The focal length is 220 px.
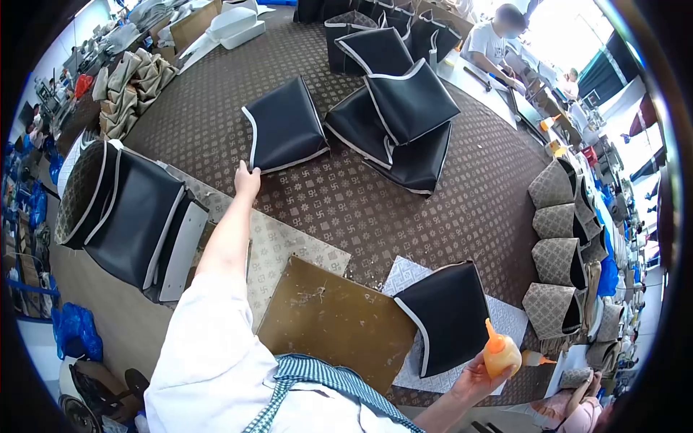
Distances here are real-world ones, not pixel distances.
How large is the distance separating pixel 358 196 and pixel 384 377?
0.531 metres

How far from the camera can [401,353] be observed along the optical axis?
507 millimetres

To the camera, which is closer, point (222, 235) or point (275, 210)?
point (222, 235)

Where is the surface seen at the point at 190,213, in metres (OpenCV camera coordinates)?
(-0.379, -0.008, 0.476)

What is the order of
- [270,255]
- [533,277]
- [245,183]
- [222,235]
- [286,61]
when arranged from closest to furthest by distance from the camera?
[222,235], [245,183], [270,255], [533,277], [286,61]

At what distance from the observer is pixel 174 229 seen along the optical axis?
448 mm

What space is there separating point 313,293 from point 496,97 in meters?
1.365

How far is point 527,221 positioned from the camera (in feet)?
2.287

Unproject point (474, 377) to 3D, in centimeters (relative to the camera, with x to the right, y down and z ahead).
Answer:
(24.6, 29.2, 26.2)

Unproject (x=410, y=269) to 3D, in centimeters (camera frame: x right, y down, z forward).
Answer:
(20.5, 15.2, 59.4)

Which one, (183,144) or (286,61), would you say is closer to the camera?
(183,144)

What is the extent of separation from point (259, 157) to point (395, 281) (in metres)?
0.528

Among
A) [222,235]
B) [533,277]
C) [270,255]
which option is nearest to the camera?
[222,235]

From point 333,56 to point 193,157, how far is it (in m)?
0.696

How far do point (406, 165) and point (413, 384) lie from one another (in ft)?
2.189

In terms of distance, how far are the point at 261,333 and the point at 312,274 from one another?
0.693 ft

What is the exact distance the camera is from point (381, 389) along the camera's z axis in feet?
1.537

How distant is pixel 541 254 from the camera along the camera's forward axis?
1.919 feet

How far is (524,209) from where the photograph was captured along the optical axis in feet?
2.329

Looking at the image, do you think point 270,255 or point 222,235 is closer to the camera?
point 222,235

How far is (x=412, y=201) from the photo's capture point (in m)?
0.654

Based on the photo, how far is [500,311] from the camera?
573 mm

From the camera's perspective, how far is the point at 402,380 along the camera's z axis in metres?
0.488
